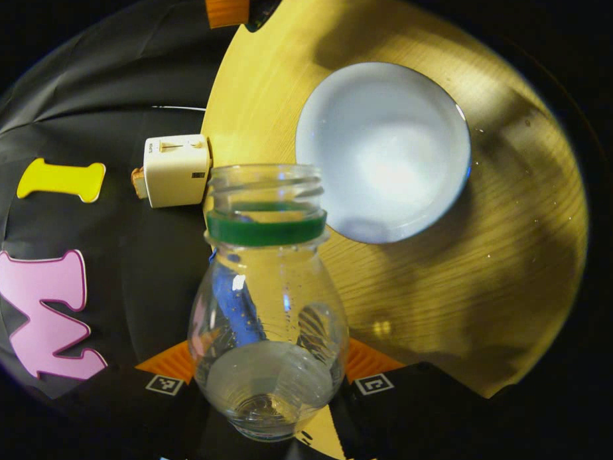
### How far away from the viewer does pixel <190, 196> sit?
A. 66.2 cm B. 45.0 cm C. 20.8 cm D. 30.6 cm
B. 45.0 cm

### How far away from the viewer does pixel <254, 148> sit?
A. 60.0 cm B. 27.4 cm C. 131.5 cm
B. 27.4 cm

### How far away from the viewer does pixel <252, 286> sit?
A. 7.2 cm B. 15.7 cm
A. 7.2 cm

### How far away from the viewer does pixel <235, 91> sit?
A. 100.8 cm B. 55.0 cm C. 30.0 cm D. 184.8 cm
C. 30.0 cm

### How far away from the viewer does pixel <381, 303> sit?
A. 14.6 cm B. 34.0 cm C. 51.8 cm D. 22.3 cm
A. 14.6 cm

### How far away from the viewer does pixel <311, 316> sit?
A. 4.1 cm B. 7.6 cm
B. 7.6 cm

